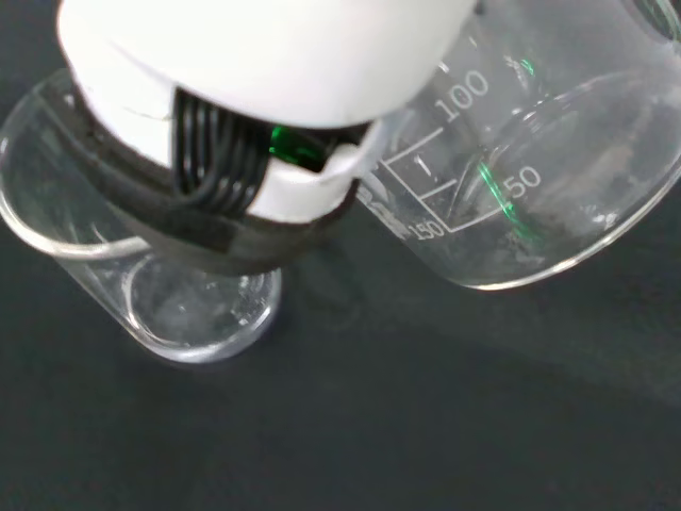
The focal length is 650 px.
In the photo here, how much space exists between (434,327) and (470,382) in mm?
25

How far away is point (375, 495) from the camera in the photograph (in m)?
0.228

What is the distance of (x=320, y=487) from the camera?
23.1cm

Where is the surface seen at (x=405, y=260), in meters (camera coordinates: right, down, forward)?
(0.026, 0.002, 0.269)

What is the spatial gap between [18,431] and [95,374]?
1.31 inches

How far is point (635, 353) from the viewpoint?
24.6 centimetres

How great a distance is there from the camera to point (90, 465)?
238mm

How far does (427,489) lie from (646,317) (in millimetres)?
107

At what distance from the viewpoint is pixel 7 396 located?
9.91 inches

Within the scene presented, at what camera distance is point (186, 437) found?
0.241 m

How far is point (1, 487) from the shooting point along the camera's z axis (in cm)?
23.6

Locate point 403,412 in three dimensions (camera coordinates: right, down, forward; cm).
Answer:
(2.2, 5.8, 24.1)

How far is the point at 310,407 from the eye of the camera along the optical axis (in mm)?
243

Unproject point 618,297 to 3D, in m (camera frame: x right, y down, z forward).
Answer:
(0.108, 0.016, 0.257)

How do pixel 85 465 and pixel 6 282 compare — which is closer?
pixel 85 465

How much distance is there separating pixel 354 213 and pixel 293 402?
85 mm

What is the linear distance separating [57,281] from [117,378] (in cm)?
5.2

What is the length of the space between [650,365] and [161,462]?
0.602ft

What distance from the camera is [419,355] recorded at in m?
0.250
